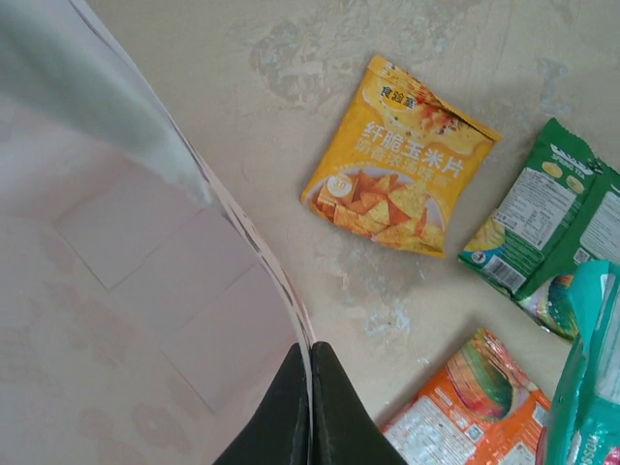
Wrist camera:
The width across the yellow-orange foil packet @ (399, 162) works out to 0.116 m.
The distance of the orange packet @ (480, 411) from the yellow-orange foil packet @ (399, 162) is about 0.218 m.
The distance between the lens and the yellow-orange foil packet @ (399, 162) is 0.322 m.
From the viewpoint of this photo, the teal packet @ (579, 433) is 0.178 m away.
